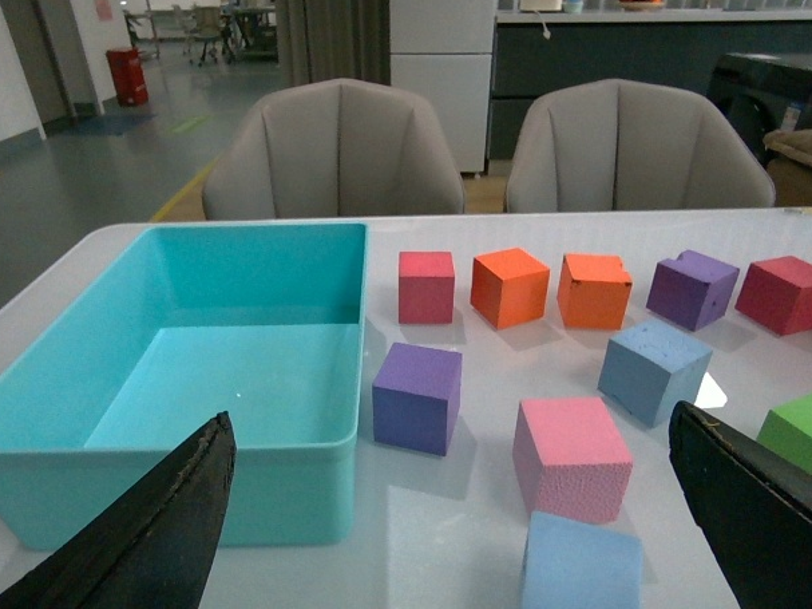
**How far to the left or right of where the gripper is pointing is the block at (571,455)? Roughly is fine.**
The lateral shift required before the jaws line up with the block at (571,455) is 11 cm right.

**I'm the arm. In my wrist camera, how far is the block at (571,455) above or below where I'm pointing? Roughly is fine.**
According to the wrist camera, the block at (571,455) sits relative to the claw's center line at 19 cm down.

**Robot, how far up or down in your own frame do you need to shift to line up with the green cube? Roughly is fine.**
In the wrist camera image, the vertical offset of the green cube from the gripper's pointing line is 19 cm down.

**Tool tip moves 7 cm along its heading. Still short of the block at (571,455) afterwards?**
yes

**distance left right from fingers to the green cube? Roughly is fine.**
The lateral move that lines the hand up with the green cube is 27 cm right.

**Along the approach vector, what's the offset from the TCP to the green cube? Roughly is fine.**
Along where the gripper points, the separation between its tips and the green cube is 19 cm.

